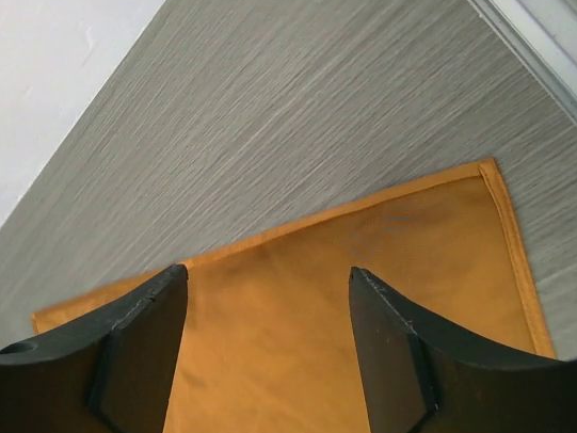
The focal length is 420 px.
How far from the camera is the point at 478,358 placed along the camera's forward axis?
2.71 inches

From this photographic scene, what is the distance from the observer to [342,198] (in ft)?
0.893

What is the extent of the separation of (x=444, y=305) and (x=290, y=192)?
12.2 centimetres

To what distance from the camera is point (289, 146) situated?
29.1cm

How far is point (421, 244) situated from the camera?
9.77 inches

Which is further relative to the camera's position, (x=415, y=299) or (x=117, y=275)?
(x=117, y=275)

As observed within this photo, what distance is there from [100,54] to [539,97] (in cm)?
33.0

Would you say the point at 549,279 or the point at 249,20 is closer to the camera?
the point at 549,279

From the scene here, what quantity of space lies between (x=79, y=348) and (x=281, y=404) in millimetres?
254

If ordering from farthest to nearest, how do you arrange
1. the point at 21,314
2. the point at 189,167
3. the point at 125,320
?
the point at 21,314 > the point at 189,167 > the point at 125,320

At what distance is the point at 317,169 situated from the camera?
281 mm

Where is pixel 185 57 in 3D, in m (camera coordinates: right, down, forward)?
(-0.084, -0.129, 0.337)

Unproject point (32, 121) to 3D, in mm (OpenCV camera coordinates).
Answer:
(-236, -88, 376)

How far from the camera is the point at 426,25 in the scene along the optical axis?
246 mm

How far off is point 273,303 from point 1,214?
36.8 centimetres

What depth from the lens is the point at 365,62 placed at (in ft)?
0.866

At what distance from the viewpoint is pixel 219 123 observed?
0.321 metres

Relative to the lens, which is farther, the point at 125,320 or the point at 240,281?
the point at 240,281

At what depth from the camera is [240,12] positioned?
0.310 meters

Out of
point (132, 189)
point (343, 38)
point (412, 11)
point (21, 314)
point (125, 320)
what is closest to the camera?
point (125, 320)

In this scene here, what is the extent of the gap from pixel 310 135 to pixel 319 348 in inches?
5.64

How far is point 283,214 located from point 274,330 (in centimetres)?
8.3

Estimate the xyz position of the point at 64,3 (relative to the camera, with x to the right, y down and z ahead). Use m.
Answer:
(-0.163, -0.155, 0.299)
